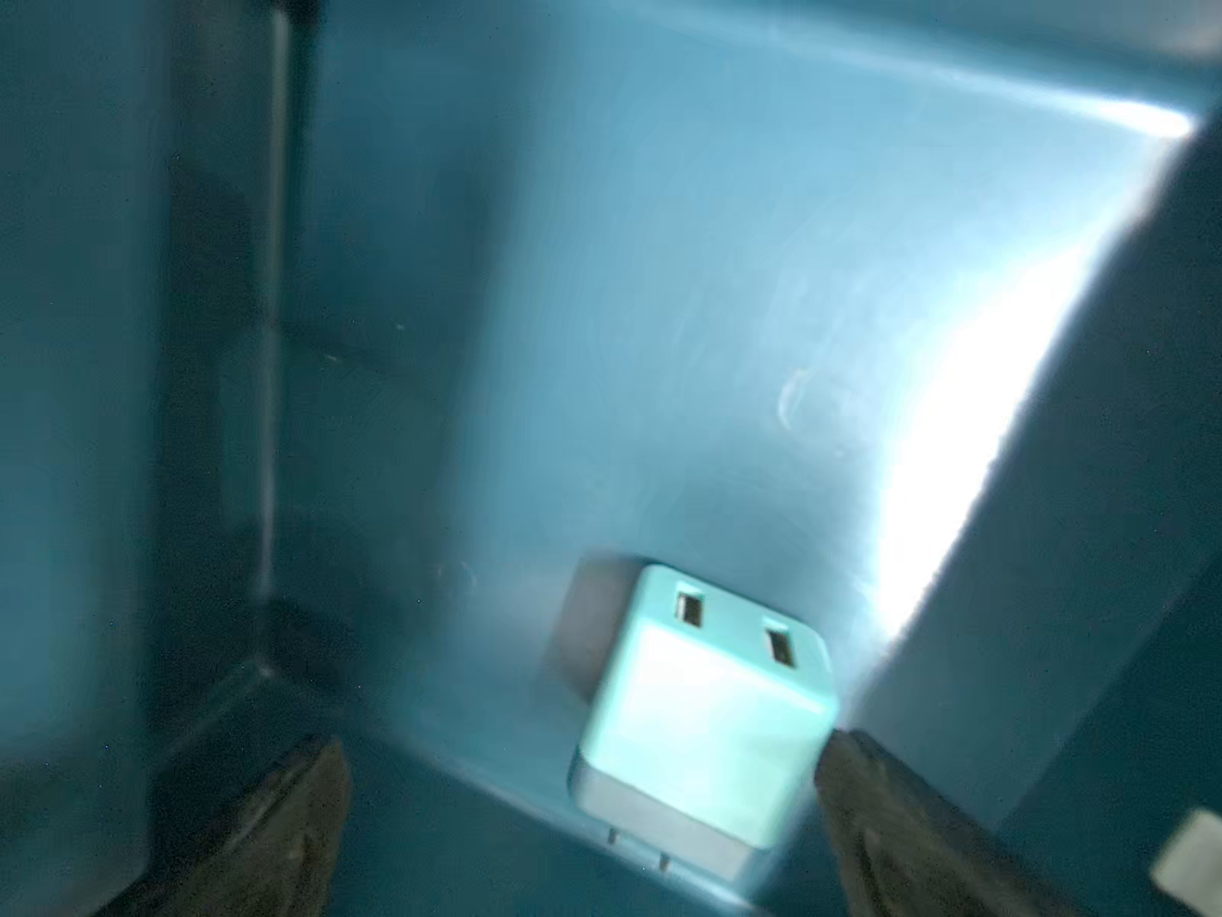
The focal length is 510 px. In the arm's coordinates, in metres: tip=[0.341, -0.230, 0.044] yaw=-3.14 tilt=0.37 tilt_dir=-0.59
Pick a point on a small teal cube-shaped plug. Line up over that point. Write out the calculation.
Small teal cube-shaped plug: at (706, 708)
Going straight down, the gripper lands at: (589, 737)
Gap right in the image ≈ 0.022 m
Gap up in the image ≈ 0.011 m
Image right, in the arm's axes = (cos(yaw), sin(yaw)) = (cos(-3.14), sin(-3.14)) = (-1.000, -0.002)
Image up, in the arm's axes = (-sin(yaw), cos(yaw)) = (0.002, -1.000)
Move = gap right × image right + gap up × image up = 0.022 × (-1.000, -0.002) + 0.011 × (0.002, -1.000) = (-0.022, -0.011) m
Goal = tip + move = (0.341, -0.230) + (-0.022, -0.011) = (0.319, -0.241) m
Length of the move = √((-0.022)² + (-0.011)²) = 0.025 m
Lined up before moving (within 0.02 m)? 0.025 ≥ 0.02, so no
